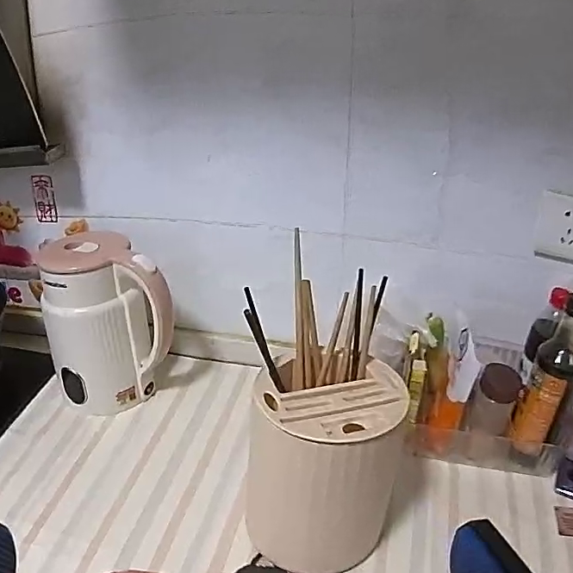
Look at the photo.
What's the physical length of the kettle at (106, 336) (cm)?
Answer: About 26.3 cm.
